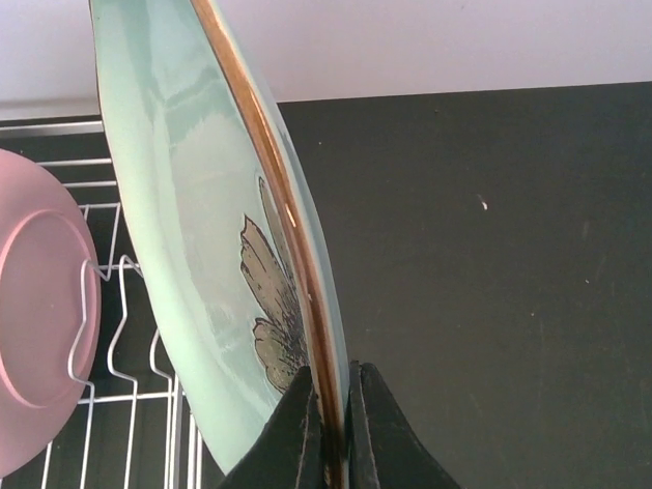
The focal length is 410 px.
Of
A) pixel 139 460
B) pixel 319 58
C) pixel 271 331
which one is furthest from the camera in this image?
pixel 319 58

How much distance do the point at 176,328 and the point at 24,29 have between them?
32.8 cm

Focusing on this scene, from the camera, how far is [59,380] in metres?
0.255

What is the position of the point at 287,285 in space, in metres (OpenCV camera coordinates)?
(-0.012, 0.012, 0.123)

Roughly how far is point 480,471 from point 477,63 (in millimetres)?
381

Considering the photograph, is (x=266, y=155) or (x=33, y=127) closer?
(x=266, y=155)

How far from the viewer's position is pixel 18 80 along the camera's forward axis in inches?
15.33

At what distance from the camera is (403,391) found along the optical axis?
33.7cm

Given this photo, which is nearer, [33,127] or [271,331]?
[271,331]

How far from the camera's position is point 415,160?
419mm

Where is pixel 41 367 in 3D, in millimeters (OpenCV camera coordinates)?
(-169, 73, 237)

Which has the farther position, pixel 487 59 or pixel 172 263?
pixel 487 59

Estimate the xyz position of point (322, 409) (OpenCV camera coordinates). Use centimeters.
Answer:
(-0.1, 3.1, 7.5)

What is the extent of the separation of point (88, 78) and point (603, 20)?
498 mm

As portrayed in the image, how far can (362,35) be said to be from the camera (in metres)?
0.375

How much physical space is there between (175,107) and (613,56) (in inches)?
18.76

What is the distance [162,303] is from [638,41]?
50.6 cm

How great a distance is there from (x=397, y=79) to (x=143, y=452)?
16.49 inches

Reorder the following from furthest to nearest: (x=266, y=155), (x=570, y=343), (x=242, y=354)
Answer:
(x=570, y=343)
(x=242, y=354)
(x=266, y=155)

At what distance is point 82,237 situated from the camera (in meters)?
0.291

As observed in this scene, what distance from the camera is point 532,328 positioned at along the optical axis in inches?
14.05

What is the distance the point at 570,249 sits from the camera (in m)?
0.385

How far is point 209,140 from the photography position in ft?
0.436
